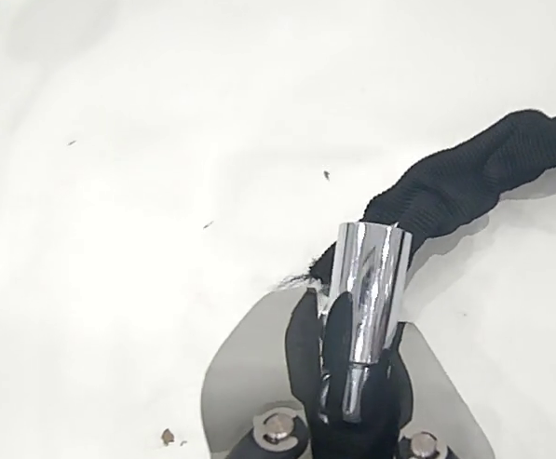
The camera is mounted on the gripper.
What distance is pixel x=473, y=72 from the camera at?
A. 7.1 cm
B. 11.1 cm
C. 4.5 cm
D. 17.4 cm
D
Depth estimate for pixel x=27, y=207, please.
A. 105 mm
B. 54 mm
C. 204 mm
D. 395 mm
C
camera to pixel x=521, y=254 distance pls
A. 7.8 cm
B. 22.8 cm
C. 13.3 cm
C
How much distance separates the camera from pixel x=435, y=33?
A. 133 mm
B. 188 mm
B
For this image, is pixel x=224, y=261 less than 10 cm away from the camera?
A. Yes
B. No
B
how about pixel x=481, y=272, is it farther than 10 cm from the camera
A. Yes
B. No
A
